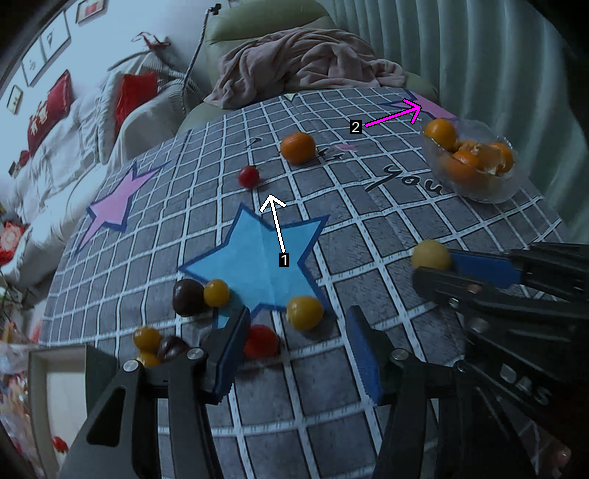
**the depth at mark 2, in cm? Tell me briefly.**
The camera sees mark 2 at a depth of 30.4 centimetres.

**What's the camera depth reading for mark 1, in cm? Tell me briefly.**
Measured from the camera, mark 1 is 21.2 centimetres away.

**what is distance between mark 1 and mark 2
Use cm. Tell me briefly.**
Straight-line distance, mark 1 to mark 2: 33.6 centimetres.

